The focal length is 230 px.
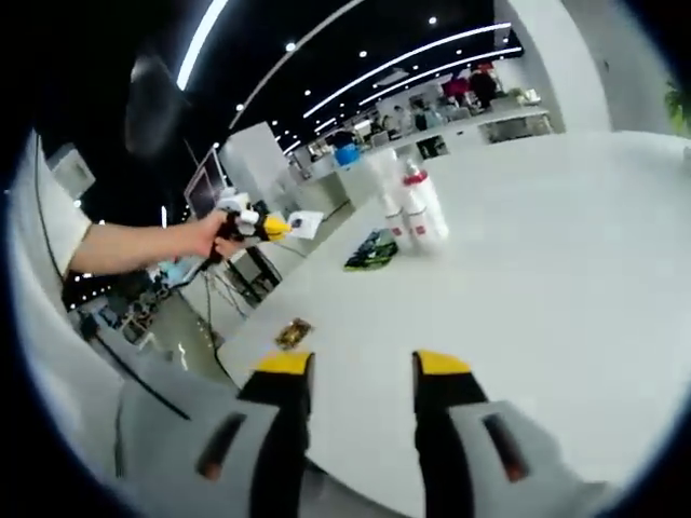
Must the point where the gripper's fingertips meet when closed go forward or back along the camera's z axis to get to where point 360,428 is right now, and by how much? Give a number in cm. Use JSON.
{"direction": "forward", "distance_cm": 4.3}

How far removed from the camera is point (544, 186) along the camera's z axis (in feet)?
1.177

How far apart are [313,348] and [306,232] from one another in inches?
7.41

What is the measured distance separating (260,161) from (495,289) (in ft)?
15.500

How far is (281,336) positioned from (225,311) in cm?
151.8

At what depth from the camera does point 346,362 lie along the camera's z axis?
25.6 centimetres

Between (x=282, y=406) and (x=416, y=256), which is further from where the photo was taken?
(x=416, y=256)

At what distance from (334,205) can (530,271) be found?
3.794m

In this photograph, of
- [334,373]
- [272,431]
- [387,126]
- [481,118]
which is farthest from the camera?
[387,126]

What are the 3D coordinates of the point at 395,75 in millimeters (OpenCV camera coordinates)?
(896, -4437, 4308)

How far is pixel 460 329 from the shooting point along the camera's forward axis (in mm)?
221

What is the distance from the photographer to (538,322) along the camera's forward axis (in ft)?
0.564

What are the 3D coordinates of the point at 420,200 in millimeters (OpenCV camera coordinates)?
(93, -80, 332)

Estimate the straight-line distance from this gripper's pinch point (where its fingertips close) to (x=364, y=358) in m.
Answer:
0.142

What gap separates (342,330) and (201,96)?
3.707 m

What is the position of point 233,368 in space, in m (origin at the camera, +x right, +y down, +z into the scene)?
(-0.233, 0.214, 0.330)

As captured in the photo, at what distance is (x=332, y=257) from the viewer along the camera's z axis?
539 mm

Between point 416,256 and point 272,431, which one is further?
point 416,256

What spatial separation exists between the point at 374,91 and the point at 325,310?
237.94 inches

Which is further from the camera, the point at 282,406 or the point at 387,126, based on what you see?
the point at 387,126

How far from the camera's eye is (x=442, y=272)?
317 mm

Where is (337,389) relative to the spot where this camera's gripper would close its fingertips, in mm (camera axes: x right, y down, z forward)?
(-37, 102, 98)

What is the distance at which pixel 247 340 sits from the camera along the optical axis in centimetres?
39.2

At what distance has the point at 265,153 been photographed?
13.274 ft

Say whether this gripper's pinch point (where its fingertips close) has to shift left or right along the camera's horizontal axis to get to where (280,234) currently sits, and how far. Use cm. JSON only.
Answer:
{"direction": "left", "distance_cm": 15.0}

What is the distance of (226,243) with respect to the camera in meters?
0.365

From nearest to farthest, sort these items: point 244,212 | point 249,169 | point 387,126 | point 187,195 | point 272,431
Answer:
point 272,431, point 244,212, point 187,195, point 249,169, point 387,126
